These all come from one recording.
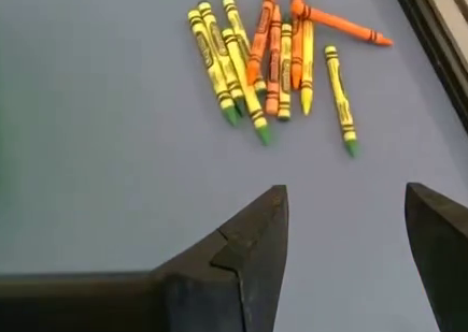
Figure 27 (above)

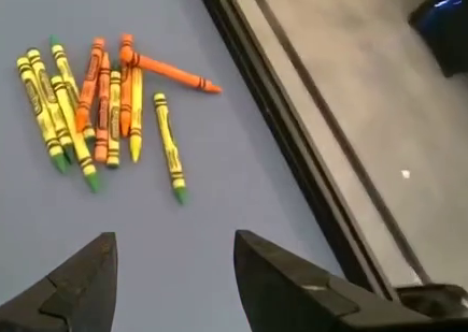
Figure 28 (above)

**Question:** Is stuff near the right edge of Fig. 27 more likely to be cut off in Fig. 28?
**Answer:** No.

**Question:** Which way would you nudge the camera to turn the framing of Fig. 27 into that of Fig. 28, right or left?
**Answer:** Right.

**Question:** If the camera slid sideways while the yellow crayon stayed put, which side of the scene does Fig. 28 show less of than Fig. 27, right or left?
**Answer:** Left.

